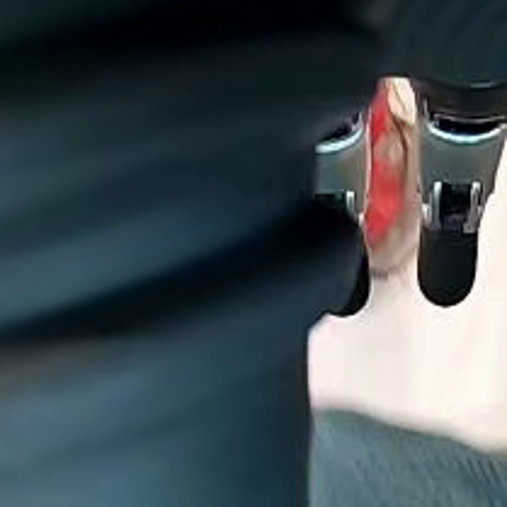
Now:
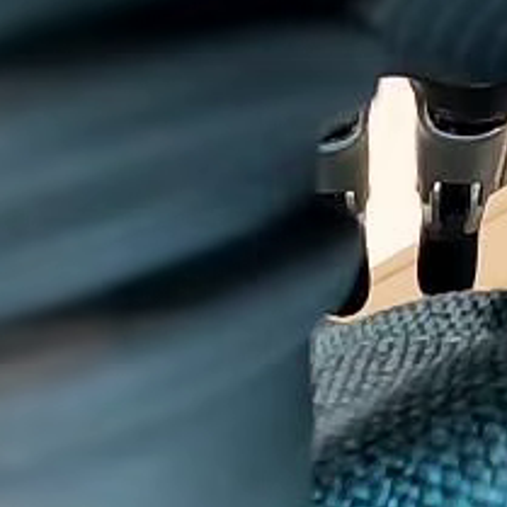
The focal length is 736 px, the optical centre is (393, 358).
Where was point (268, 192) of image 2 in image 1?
on the gripper
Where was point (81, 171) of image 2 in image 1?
on the gripper
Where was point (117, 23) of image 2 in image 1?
on the gripper
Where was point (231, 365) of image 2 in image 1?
on the gripper
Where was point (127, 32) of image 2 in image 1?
on the gripper
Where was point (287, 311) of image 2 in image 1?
on the gripper
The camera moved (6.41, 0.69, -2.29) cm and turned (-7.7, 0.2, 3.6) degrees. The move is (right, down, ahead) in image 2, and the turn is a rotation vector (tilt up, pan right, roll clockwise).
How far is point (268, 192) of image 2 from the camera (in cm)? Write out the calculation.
In image 1: it moves with the camera, so can't triangulate
Depth by eye ≈ 5.6 cm
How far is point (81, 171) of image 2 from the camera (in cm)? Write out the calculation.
In image 1: it moves with the camera, so can't triangulate
Depth by eye ≈ 4.6 cm
